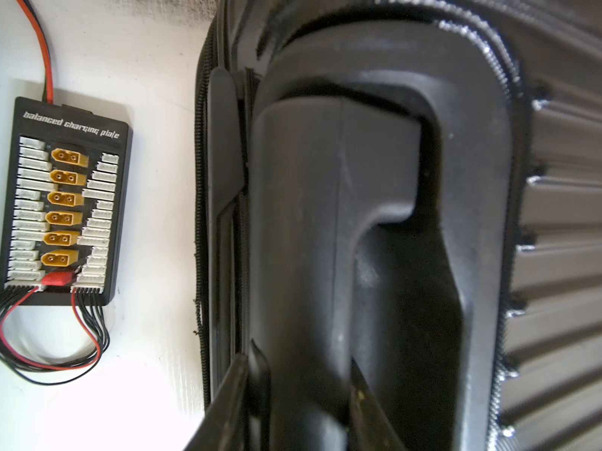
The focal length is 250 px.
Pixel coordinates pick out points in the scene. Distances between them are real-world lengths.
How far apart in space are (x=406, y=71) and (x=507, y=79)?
3.2 centimetres

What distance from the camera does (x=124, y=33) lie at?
0.201 metres

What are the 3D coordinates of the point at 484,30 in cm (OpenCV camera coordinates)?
(4.8, -4.8, 6.7)

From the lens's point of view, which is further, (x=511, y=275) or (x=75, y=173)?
(x=75, y=173)

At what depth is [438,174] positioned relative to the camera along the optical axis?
71 millimetres

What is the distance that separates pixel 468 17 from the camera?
0.065m

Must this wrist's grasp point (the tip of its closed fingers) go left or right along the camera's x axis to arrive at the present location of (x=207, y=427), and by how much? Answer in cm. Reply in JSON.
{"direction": "left", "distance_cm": 2.0}

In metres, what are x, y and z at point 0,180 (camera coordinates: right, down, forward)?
(-0.220, -0.031, 0.178)

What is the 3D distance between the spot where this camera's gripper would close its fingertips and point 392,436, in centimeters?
4.2

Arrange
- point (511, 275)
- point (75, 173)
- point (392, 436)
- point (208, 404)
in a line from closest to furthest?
1. point (392, 436)
2. point (511, 275)
3. point (208, 404)
4. point (75, 173)

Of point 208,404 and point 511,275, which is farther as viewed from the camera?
point 208,404

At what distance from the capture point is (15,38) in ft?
0.574

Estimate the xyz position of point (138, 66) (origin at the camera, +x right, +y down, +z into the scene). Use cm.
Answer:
(-13.7, -12.5, 20.6)

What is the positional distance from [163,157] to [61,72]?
0.288 feet

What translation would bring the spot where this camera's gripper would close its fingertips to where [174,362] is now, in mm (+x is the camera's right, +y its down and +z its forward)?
(-119, 73, 142)

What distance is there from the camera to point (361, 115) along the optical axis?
61 millimetres

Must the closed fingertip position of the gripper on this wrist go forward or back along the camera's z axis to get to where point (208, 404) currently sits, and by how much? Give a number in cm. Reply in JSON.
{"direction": "forward", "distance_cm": 4.7}

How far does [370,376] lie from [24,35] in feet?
0.988

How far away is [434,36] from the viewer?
0.063m

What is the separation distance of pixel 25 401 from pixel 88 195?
0.163m

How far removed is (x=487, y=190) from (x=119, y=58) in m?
0.267

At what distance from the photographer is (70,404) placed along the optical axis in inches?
8.18

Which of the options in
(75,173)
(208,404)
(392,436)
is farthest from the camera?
(75,173)

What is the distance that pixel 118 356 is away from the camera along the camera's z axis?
219mm

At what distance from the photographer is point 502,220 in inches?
3.07

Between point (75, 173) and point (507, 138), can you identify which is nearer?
point (507, 138)
